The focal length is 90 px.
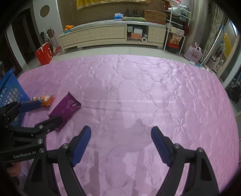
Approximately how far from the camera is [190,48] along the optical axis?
0.928 meters

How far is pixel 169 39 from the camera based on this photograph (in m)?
1.012

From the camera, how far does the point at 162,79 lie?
21.6 centimetres

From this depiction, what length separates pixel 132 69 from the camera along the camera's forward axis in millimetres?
238

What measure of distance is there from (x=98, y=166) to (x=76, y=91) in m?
0.171

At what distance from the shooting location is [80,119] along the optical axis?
164 mm

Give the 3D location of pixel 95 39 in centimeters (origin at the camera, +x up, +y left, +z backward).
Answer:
(96.4, 38.3, -113.6)

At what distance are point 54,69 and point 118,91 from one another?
0.280m

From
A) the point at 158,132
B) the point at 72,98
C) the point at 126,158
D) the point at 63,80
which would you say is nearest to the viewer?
the point at 158,132

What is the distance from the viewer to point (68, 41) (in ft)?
3.624

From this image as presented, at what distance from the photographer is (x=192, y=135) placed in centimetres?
13.6

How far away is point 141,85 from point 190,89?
0.141m

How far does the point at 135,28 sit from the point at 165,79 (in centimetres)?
127.7

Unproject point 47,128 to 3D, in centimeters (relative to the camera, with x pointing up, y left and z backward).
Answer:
(-3.6, 10.0, -9.4)

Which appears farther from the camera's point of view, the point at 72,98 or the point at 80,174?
the point at 72,98

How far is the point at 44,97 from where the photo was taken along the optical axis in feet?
0.569

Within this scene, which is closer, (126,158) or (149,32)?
(126,158)

